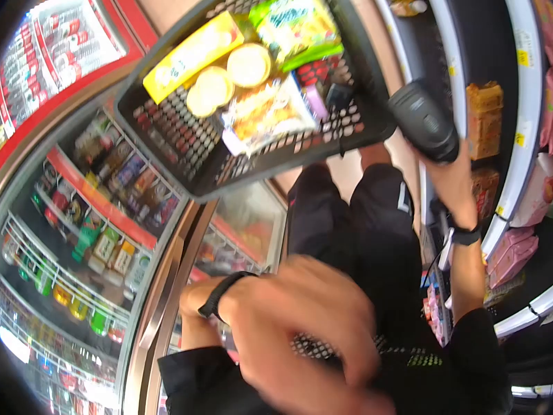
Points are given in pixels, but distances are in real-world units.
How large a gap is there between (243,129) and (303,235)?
269 millimetres

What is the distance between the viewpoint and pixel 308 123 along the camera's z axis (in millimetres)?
389

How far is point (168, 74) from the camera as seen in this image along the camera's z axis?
313 mm

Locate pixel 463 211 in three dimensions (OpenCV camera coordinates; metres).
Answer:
(0.233, 0.008, 0.191)

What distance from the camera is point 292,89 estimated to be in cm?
34.8

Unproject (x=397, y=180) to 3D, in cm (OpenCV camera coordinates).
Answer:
(32.6, -7.2, 50.7)

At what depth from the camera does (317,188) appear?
555 mm

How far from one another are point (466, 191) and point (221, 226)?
976 millimetres

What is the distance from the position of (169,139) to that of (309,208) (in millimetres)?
400

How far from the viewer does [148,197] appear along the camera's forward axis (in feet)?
2.415

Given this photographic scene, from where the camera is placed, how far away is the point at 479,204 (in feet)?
1.642

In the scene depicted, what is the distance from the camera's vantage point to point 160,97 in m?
0.352

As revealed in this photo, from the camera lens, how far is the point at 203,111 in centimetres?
44.4

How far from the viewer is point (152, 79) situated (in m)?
0.321

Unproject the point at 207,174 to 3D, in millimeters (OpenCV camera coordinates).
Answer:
(-194, -89, 567)
